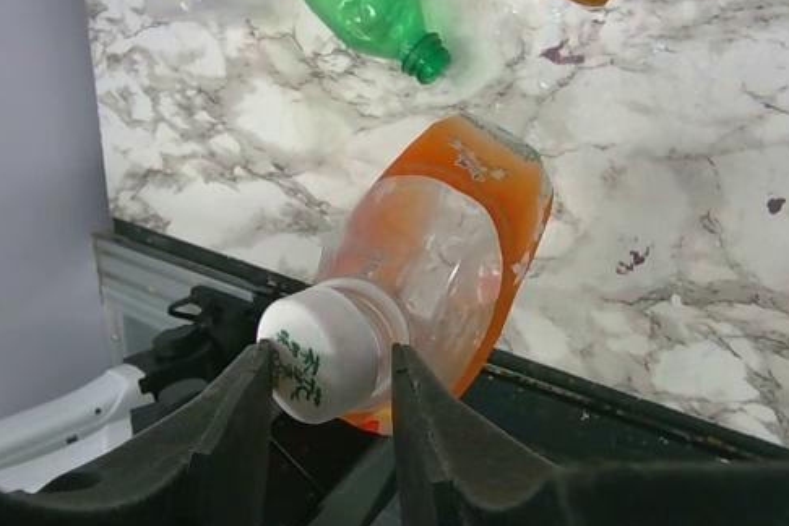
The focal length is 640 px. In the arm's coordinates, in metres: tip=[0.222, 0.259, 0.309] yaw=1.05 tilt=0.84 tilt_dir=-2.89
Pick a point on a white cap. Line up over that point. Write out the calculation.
White cap: pixel (327, 344)
Where the gripper would land: (337, 360)
Offset right in the image ≈ 0.004 m
Offset up in the image ≈ 0.008 m
Image right, in the arm's axes = (cos(yaw), sin(yaw)) = (cos(1.05), sin(1.05)) = (0.498, 0.867)
Image up, in the arm's axes = (-sin(yaw), cos(yaw)) = (-0.867, 0.498)
Move = offset right · image right + offset up · image up = 0.004 · (0.498, 0.867) + 0.008 · (-0.867, 0.498) = (-0.005, 0.007) m
New position = tip + move = (0.222, 0.259) + (-0.005, 0.007) = (0.217, 0.266) m
Distance to move = √((-0.005)² + 0.007²) = 0.009 m
Already lined up (within 0.02 m)? 0.009 < 0.02, so yes
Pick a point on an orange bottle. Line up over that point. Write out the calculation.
Orange bottle: pixel (424, 268)
Where the gripper would land: (337, 360)
Offset right in the image ≈ -0.002 m
Offset up in the image ≈ 0.012 m
Image right, in the arm's axes = (cos(yaw), sin(yaw)) = (cos(1.05), sin(1.05)) = (0.498, 0.867)
Image up, in the arm's axes = (-sin(yaw), cos(yaw)) = (-0.867, 0.498)
Move = offset right · image right + offset up · image up = -0.002 · (0.498, 0.867) + 0.012 · (-0.867, 0.498) = (-0.011, 0.004) m
New position = tip + move = (0.222, 0.259) + (-0.011, 0.004) = (0.211, 0.263) m
Distance to move = √((-0.011)² + 0.004²) = 0.012 m
Already lined up (within 0.02 m)? 0.012 < 0.02, so yes
